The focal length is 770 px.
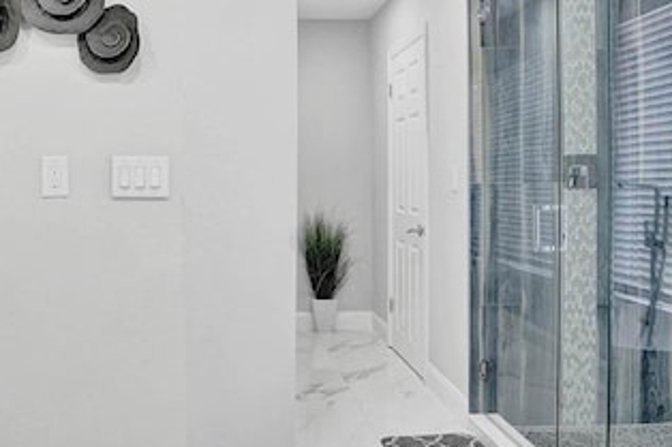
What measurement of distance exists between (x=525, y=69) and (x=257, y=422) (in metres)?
1.62

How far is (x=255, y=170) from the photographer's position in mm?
2568

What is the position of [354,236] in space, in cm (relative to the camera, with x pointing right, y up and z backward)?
(12, -8, -568)

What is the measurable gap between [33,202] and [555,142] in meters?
1.74

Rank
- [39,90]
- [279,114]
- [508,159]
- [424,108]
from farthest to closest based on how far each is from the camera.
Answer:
[424,108]
[508,159]
[279,114]
[39,90]

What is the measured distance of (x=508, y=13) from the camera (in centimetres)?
313

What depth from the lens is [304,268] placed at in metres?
5.56

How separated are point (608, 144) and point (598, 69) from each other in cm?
23

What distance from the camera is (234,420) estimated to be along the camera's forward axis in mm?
2550

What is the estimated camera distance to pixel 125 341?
2.31m

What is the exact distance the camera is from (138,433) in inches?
91.9

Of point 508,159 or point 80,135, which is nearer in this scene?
point 80,135

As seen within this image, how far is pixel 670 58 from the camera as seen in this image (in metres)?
2.56

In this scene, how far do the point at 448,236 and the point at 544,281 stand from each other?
968 mm

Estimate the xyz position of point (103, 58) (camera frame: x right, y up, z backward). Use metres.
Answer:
(-0.69, 0.49, -2.20)

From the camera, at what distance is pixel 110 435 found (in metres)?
2.32

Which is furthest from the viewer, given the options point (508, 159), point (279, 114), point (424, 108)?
point (424, 108)

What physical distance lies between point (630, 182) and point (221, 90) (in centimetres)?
129

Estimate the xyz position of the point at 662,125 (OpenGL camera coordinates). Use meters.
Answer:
(0.99, 0.31, -2.55)

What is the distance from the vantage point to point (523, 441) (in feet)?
10.5

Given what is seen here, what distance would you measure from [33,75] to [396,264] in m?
3.13

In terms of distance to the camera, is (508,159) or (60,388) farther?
(508,159)

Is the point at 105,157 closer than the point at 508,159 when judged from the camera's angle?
Yes
